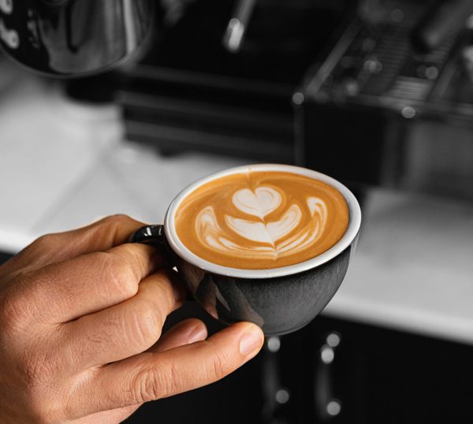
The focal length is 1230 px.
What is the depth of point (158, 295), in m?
0.572
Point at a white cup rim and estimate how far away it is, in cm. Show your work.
Pixel: (270, 272)
Endpoints: (165, 232), (359, 218)
Size in the image = √((359 − 165)² + (232 − 218)²) = 195 px
Real size ≈ 9.0 cm
Distance = focal length × real size ÷ size in the image = 1230 × 9.0 ÷ 195 = 56.8 cm
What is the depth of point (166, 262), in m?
0.596
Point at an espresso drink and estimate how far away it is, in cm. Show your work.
Pixel: (262, 220)
Endpoints: (176, 225), (347, 215)
Size in the image = √((347 − 176)² + (225 − 215)²) = 171 px
Real size ≈ 8.3 cm
Distance = focal length × real size ÷ size in the image = 1230 × 8.3 ÷ 171 = 59.7 cm
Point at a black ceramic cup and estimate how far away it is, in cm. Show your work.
Pixel: (259, 287)
Endpoints: (132, 241), (344, 274)
Size in the image = √((344 − 132)² + (274 − 241)²) = 215 px
Real size ≈ 9.9 cm
Distance = focal length × real size ÷ size in the image = 1230 × 9.9 ÷ 215 = 56.6 cm
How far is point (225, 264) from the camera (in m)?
0.565
